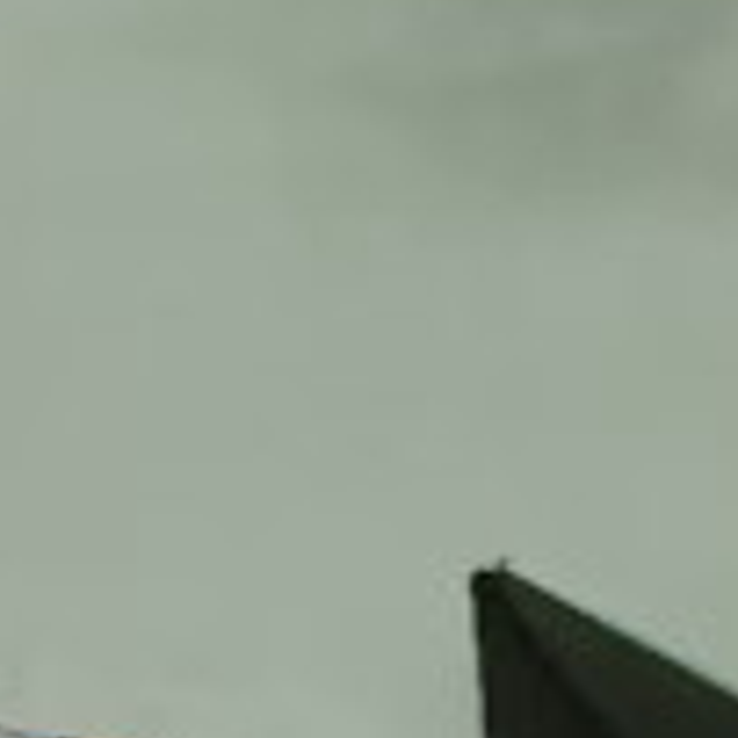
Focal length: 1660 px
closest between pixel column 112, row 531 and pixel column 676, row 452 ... pixel column 676, row 452
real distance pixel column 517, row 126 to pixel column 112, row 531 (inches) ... 5.3
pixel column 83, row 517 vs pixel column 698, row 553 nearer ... pixel column 698, row 553
